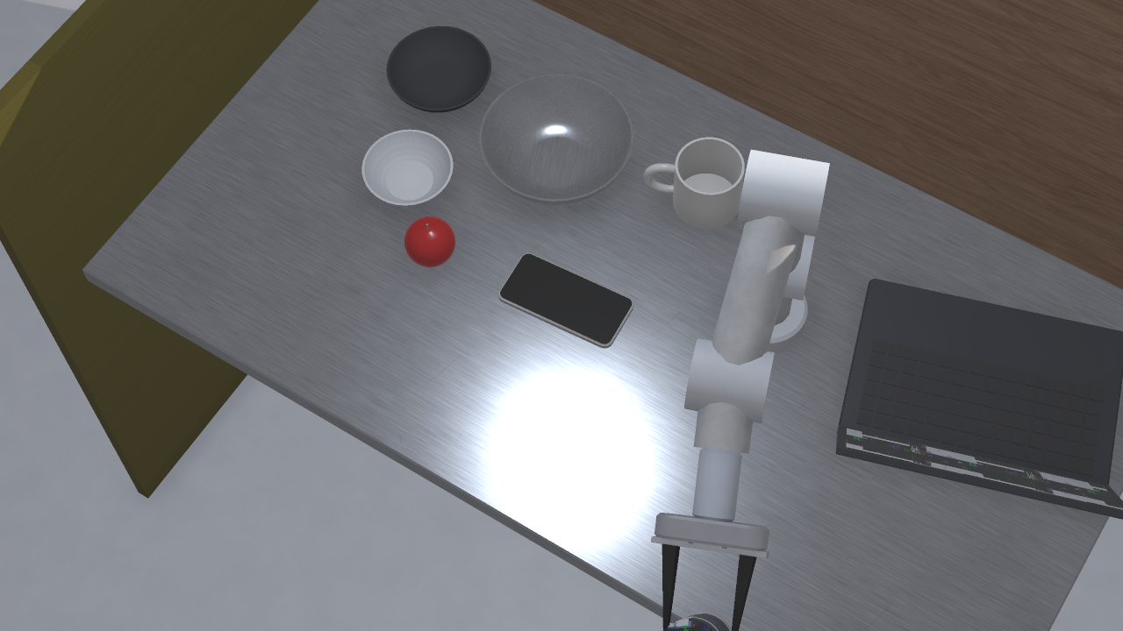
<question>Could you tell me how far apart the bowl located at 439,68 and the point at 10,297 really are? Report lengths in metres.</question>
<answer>1.14</answer>
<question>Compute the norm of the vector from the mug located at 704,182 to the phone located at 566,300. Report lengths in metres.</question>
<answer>0.24</answer>
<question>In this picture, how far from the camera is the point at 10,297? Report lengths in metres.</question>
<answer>3.09</answer>
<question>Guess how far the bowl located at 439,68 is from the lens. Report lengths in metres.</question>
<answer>2.30</answer>
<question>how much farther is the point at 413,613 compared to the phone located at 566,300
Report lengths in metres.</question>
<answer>0.67</answer>
